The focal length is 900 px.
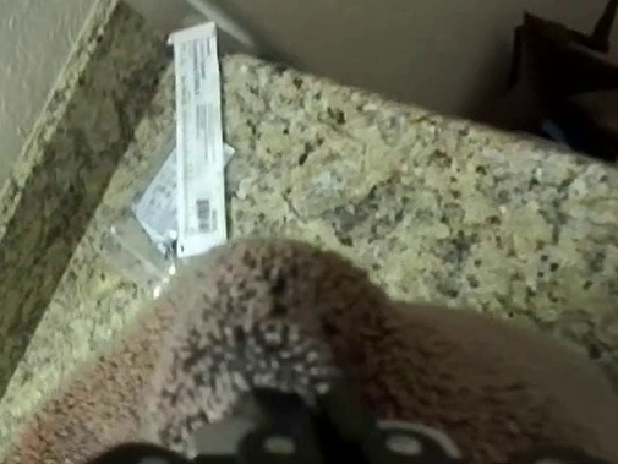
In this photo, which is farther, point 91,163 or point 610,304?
point 91,163

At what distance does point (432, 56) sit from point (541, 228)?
1.850 ft

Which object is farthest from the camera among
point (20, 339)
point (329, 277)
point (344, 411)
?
point (20, 339)

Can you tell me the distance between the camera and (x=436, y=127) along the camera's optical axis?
1.874ft

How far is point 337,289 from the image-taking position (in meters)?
0.170

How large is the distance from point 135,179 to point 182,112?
0.061 meters

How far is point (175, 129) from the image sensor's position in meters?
0.664

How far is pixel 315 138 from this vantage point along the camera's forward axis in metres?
0.608

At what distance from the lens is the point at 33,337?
2.198 ft

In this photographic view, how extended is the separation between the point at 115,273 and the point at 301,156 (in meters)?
0.160

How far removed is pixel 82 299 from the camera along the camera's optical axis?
25.57 inches

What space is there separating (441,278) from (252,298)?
38.9 centimetres

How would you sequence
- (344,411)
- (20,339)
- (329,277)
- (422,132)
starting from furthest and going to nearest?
(20,339), (422,132), (329,277), (344,411)

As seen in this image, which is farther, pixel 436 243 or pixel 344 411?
pixel 436 243

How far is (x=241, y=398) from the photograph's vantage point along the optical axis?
0.494 ft

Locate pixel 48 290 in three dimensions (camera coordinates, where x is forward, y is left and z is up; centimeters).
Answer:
(67.3, 20.0, -4.5)

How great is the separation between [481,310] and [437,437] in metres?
0.396

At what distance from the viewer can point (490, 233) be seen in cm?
53.7

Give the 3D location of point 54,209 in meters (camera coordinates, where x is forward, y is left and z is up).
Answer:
(0.654, 0.189, 0.018)

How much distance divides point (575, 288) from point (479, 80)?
0.707 m

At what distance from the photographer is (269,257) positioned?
0.555 feet

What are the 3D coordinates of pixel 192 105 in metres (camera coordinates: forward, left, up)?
(0.660, 0.085, 0.092)

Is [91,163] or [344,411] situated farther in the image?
[91,163]
